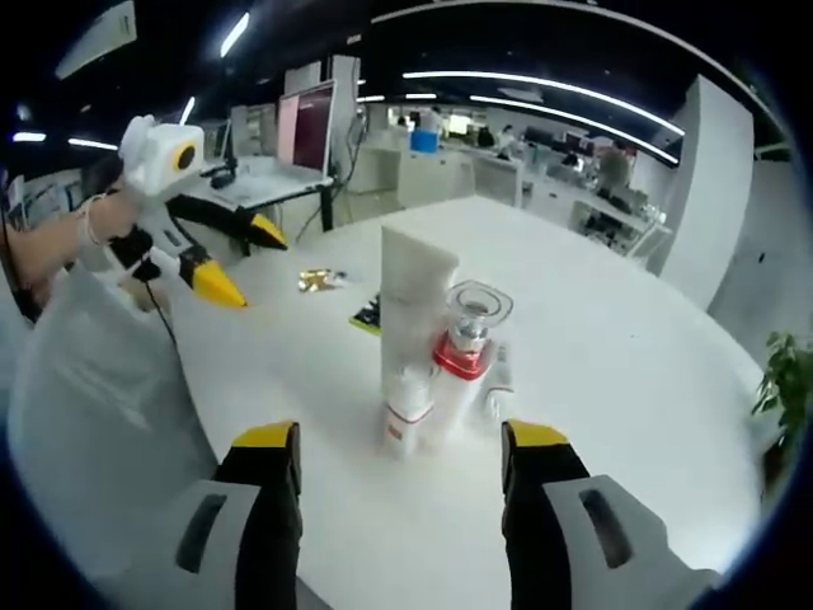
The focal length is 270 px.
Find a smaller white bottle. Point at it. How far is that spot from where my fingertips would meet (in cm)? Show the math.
Where the fingertips would meet: pixel (424, 416), depth ≈ 12.8 cm
Smaller white bottle: pixel (408, 399), depth ≈ 17.3 cm
Forward = object depth - fingertip depth = 17.3 - 12.8 = 4.5 cm
Right of the fingertips ≈ -0.7 cm
Down from the fingertips ≈ 0.7 cm
Distance = √(forward² + right² + down²) = √(4.5² + (-0.7)² + 0.7²) = 4.6 cm
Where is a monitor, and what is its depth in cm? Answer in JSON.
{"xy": [306, 111], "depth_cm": 51.0}
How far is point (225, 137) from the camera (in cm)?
95.1
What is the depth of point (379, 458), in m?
0.229
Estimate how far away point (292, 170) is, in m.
0.618
